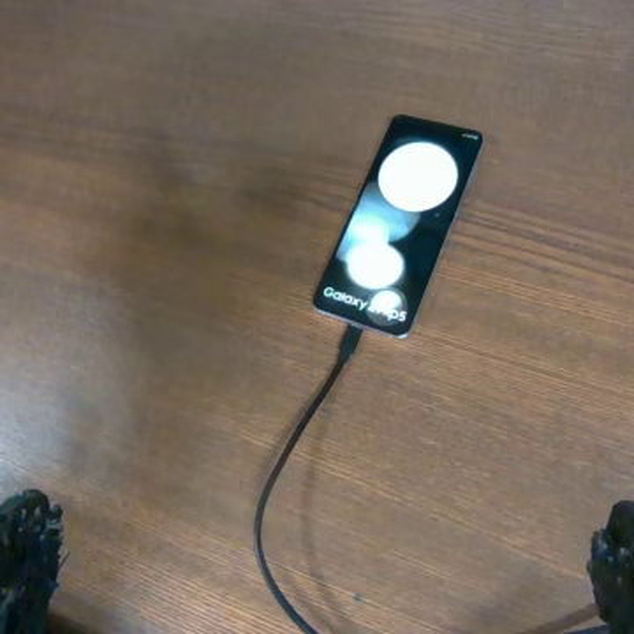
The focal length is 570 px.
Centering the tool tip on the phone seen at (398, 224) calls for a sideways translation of 44 mm right.
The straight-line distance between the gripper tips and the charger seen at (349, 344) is 292 mm.
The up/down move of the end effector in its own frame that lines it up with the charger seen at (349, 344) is 107 mm down.
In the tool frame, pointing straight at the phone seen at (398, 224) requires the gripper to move down.
